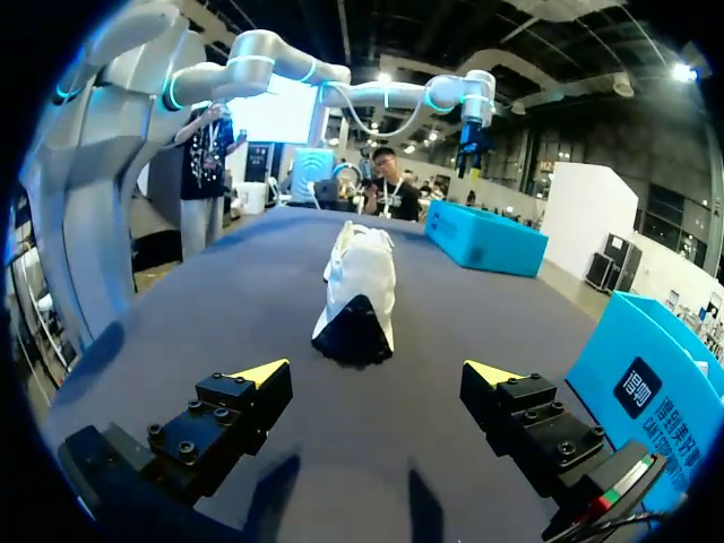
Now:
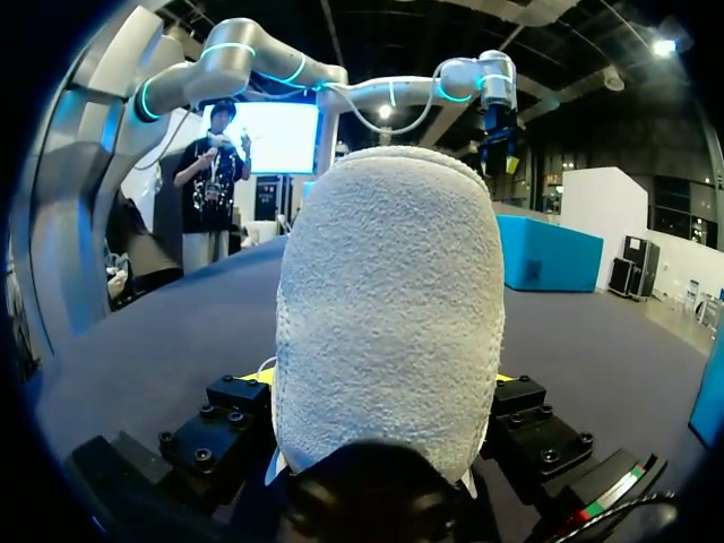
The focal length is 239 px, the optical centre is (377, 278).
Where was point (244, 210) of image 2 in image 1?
[235, 172]
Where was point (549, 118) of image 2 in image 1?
[550, 107]
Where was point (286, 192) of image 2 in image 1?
[277, 155]
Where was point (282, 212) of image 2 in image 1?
[272, 174]
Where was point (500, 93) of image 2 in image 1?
[476, 112]
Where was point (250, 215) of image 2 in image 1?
[241, 177]
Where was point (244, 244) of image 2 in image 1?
[234, 205]
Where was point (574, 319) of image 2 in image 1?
[498, 293]
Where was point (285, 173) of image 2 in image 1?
[279, 142]
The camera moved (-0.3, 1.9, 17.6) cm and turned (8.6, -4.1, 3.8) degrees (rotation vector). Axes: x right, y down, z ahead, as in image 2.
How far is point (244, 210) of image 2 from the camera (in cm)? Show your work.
Same point in image 1: (235, 172)
Lens distortion: too large to triangulate
Depth by eye ~ 388.7 cm
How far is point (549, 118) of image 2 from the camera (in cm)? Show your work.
Same point in image 1: (550, 107)
Lens distortion: too large to triangulate
Depth by eye ~ 376.1 cm
